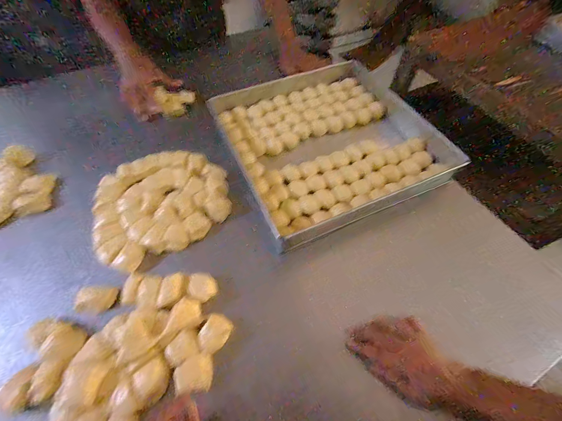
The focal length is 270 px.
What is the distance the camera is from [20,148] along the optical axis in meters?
0.584

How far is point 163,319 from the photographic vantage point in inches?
15.86

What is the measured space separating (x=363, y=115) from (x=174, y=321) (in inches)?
23.94

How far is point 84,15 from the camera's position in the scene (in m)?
0.584

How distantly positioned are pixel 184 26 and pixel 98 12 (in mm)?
183

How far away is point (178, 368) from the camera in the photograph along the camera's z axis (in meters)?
0.361

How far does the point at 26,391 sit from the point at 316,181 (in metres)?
0.543

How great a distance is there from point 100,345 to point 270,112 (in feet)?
1.883

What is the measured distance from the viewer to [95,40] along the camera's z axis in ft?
2.003

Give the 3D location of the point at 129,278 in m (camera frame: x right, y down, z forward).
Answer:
(-0.253, 0.113, 0.446)

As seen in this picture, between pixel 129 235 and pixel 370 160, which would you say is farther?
pixel 370 160

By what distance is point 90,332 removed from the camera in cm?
40.8

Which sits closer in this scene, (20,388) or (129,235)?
(20,388)

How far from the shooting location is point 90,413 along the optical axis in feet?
1.079

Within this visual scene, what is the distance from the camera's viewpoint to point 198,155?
0.591 m

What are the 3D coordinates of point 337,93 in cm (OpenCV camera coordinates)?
(14.8, -30.5, 69.8)

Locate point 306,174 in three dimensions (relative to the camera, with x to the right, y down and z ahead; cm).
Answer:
(5.3, -7.6, 56.1)

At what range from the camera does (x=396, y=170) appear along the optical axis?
574mm

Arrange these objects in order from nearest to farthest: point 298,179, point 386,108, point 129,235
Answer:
point 129,235
point 298,179
point 386,108

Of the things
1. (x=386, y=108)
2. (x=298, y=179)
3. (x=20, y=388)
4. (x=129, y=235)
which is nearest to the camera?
(x=20, y=388)

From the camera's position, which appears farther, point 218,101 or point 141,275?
point 218,101

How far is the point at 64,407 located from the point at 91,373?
4.0 cm

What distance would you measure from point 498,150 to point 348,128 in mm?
301
